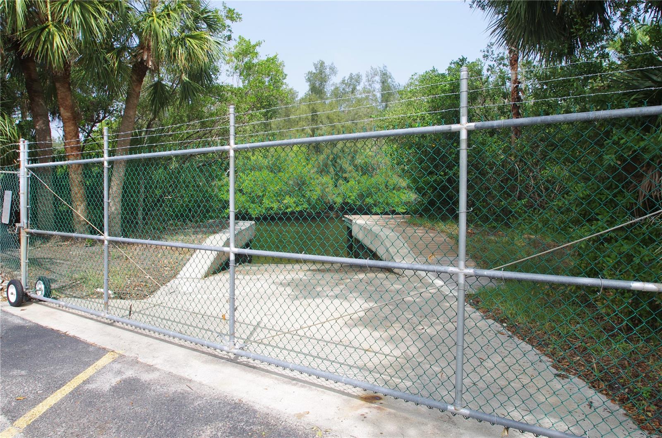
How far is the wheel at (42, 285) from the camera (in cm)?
543.6
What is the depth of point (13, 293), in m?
5.124
